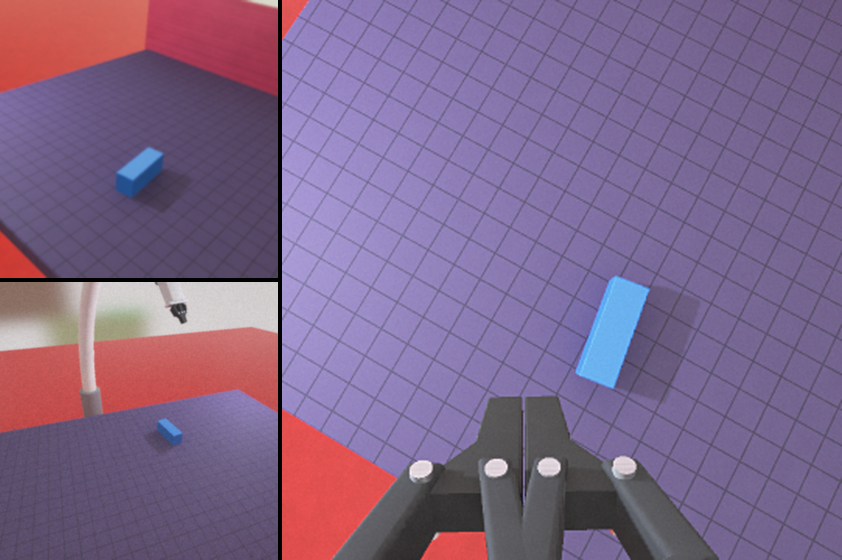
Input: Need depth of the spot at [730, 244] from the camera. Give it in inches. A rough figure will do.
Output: 19 inches
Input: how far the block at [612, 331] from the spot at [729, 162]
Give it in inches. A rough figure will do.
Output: 9 inches
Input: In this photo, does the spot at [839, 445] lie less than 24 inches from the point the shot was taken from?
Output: yes
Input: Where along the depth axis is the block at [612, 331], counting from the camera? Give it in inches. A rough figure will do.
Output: 16 inches
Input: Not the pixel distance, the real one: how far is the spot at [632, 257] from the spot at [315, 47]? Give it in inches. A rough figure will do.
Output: 16 inches
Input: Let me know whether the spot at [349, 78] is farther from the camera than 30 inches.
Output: no
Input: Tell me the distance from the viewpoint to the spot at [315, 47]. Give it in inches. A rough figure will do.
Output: 18 inches
